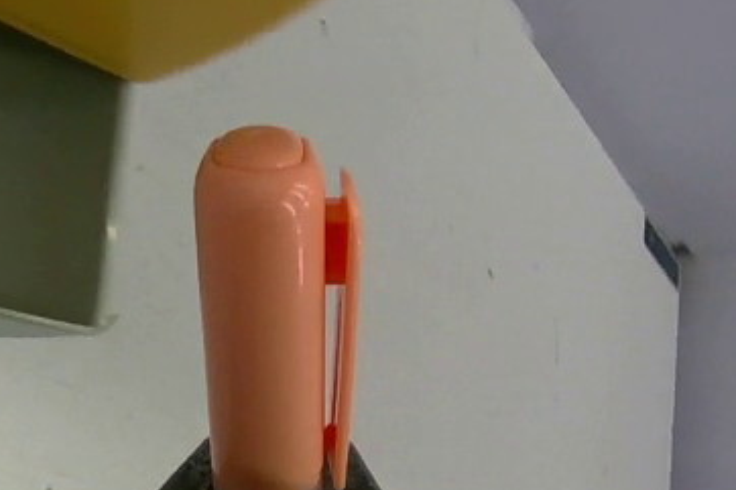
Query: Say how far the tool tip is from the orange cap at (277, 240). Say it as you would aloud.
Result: Three inches.
